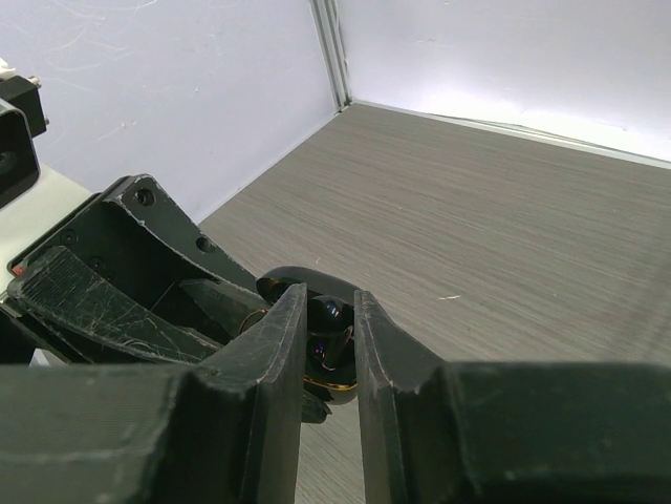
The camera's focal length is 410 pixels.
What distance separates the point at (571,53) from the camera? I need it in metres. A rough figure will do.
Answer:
0.54 metres
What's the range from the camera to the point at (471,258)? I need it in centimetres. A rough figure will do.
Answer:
50 centimetres
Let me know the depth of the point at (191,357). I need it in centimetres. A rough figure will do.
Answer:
16 centimetres
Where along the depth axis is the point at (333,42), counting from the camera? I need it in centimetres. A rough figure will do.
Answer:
81 centimetres
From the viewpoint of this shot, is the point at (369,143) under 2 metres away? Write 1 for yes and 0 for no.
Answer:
1
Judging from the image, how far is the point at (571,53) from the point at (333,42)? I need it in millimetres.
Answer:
445 millimetres
